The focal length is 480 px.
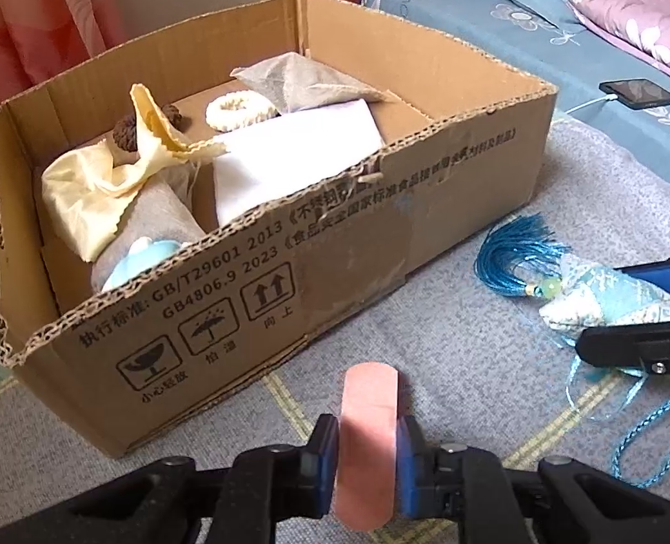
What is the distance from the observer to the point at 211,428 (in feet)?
0.60

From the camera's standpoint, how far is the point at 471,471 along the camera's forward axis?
0.09 m

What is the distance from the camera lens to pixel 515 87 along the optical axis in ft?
0.74

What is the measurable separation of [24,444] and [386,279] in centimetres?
18.5

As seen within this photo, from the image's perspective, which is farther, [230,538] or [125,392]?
[125,392]

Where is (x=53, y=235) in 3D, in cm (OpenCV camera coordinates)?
(-16.2, -2.4, 24.2)

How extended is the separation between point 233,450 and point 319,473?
3.30 inches

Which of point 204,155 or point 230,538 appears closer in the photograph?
point 230,538

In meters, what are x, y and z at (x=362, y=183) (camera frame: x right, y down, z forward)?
(0.009, -0.031, 0.163)

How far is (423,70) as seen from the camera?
0.915ft

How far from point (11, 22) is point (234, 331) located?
27.21 inches

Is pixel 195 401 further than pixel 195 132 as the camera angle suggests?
No

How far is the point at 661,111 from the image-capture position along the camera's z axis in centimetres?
60.2

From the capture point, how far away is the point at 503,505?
0.236 feet

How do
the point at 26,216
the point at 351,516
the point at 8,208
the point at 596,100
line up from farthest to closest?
the point at 596,100
the point at 26,216
the point at 8,208
the point at 351,516

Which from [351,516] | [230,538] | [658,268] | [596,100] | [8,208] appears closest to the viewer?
[230,538]

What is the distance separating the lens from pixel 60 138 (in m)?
0.30

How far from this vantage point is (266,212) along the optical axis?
145 millimetres

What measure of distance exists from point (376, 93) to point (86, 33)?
613 mm

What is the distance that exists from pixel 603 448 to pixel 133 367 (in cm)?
18.3

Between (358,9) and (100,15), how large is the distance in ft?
2.16

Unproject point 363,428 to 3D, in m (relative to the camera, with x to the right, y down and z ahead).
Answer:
(0.009, 0.053, 0.157)

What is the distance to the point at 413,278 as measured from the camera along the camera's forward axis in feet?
0.75
